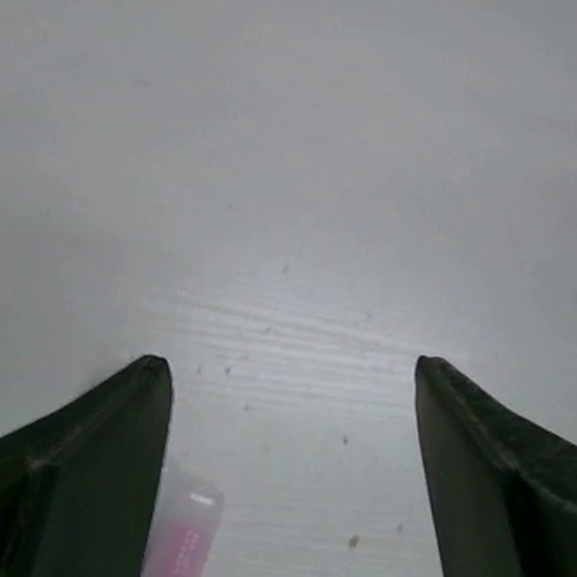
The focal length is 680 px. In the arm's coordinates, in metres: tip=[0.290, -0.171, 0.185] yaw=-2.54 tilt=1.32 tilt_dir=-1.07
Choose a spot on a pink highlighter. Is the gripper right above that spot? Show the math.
Pink highlighter: at (188, 503)
Going straight down, the gripper lands at: (171, 478)
Gap right in the image ≈ 0.008 m
Gap up in the image ≈ -0.010 m
Image right, in the arm's axes = (cos(yaw), sin(yaw)) = (cos(-2.54), sin(-2.54)) = (-0.824, -0.566)
Image up, in the arm's axes = (-sin(yaw), cos(yaw)) = (0.566, -0.824)
Move = gap right × image right + gap up × image up = 0.008 × (-0.824, -0.566) + (-0.010) × (0.566, -0.824) = (-0.012, 0.004) m
New position = tip + move = (0.290, -0.171) + (-0.012, 0.004) = (0.278, -0.167) m
Length of the move = √((-0.012)² + 0.004²) = 0.013 m
Lined up (within 0.02 m)? 0.013 < 0.02, so yes
